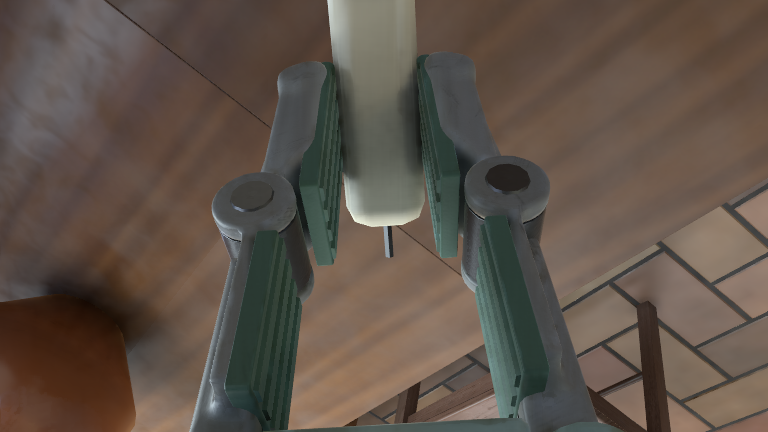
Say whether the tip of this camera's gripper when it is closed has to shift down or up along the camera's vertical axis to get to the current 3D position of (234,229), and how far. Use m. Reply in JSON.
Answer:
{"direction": "down", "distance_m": 0.021}

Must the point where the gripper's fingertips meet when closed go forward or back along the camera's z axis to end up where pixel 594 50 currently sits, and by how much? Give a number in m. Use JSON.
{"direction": "forward", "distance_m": 0.147}

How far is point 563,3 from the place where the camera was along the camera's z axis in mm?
272

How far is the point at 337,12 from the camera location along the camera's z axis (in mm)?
130

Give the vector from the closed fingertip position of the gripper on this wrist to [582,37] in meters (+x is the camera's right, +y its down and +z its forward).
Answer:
(0.097, -0.067, 0.144)

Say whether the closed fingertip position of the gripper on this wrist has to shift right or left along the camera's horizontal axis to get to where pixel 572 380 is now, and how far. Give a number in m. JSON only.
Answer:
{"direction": "right", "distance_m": 0.028}

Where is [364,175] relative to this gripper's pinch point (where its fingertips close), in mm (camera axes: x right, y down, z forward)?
(-4, 9, 4)

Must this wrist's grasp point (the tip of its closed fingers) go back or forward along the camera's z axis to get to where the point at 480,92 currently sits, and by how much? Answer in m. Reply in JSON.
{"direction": "forward", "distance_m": 0.171}

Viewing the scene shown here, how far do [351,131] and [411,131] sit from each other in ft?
0.047

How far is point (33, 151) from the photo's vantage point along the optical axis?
0.397 m

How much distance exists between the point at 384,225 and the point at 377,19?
5.0cm

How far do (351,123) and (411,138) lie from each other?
15 mm

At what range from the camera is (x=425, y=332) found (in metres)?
0.427

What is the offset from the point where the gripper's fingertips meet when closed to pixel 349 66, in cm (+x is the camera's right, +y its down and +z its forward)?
(-0.7, -1.6, -0.3)

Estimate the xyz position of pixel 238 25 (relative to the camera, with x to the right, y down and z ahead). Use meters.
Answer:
(-0.078, -0.102, 0.311)

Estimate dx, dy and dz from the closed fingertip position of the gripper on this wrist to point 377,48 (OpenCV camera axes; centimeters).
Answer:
(-0.1, -1.9, -0.5)

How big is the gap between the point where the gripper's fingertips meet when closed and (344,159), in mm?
12

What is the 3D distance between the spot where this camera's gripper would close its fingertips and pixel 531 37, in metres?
0.180

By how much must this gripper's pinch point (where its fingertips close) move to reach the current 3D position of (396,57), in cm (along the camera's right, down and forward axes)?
(0.4, -1.7, -0.4)

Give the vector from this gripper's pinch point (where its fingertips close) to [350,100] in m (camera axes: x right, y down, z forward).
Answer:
(-0.007, -0.008, 0.000)
